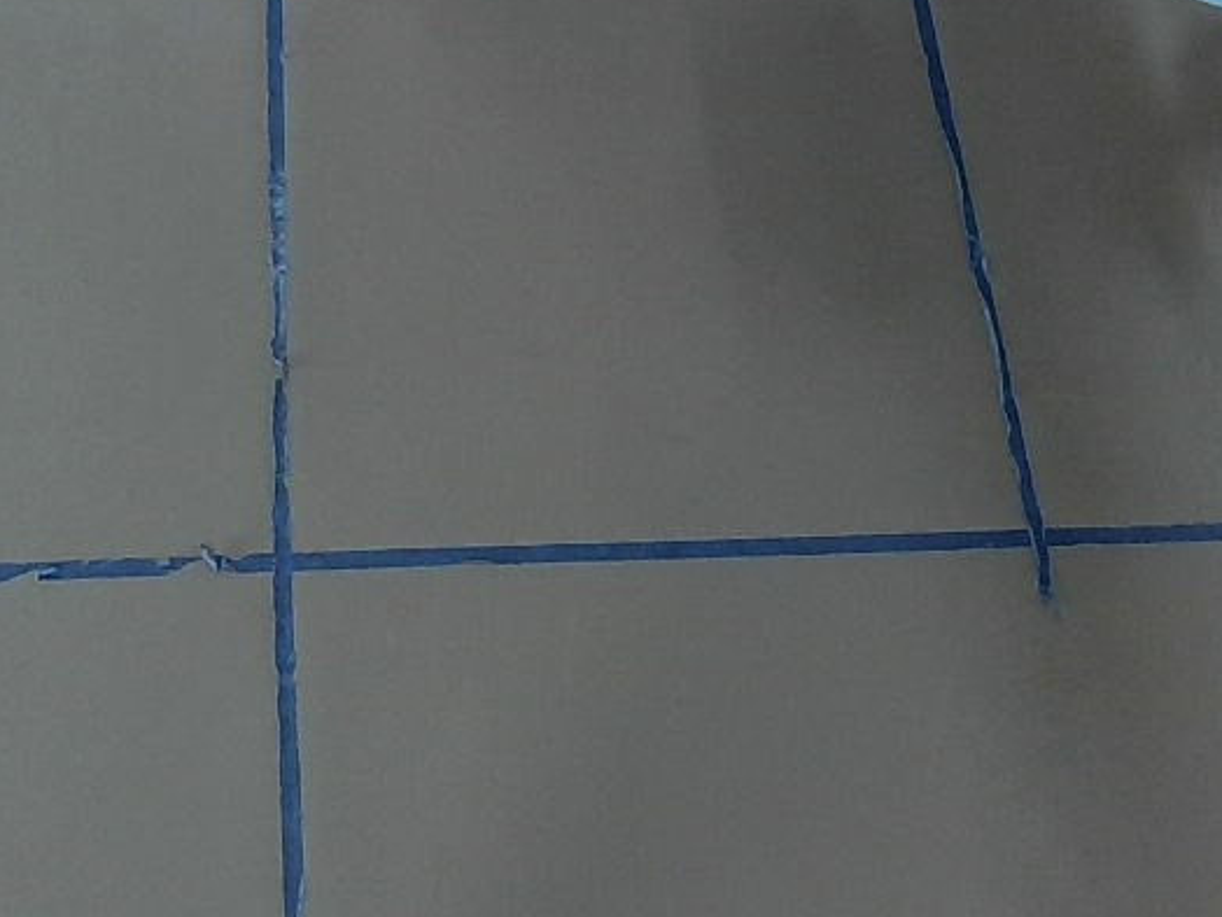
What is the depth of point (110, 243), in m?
0.908
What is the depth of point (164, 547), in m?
0.839
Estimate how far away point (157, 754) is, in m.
0.789
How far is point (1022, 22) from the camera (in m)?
1.004
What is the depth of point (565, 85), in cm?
96.5
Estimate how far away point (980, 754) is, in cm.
81.2
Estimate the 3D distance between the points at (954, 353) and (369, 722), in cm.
38.6
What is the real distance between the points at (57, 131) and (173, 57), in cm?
8.5
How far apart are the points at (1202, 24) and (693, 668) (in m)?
0.545
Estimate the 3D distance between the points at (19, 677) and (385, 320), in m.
0.270
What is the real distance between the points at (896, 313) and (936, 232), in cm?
5.9
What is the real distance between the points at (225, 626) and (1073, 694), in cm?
43.5
